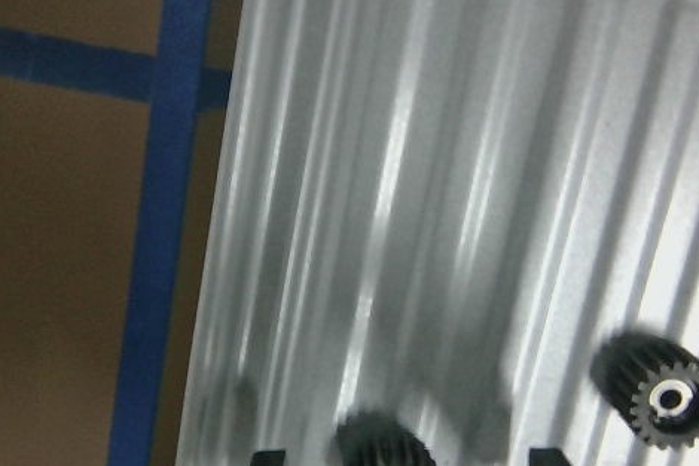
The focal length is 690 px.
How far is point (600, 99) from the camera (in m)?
0.147
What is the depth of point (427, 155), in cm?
14.9
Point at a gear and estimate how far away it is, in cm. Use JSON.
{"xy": [661, 389], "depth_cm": 15.1}
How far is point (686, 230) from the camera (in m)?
0.153
